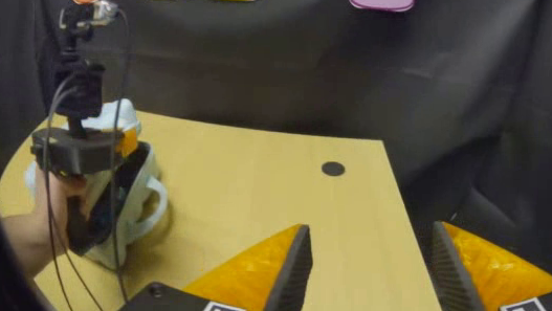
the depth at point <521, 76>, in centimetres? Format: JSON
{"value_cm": 82.9}
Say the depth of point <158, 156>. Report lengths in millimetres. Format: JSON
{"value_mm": 789}
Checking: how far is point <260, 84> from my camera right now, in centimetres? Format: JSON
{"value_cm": 88.6}
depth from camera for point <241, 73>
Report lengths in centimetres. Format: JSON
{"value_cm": 87.4}
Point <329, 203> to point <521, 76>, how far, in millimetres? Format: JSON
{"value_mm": 749}
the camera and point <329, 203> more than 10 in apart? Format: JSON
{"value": true}
